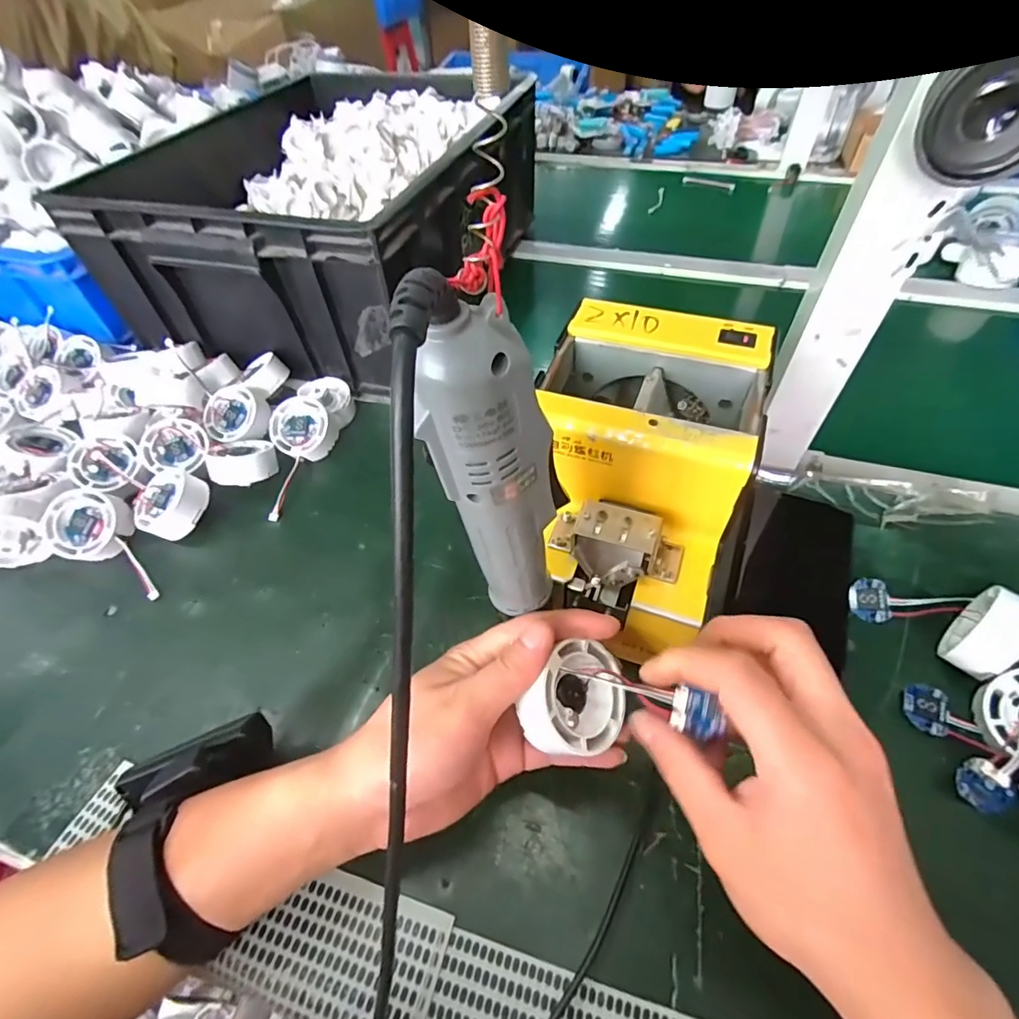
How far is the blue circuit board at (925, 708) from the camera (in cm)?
31.5
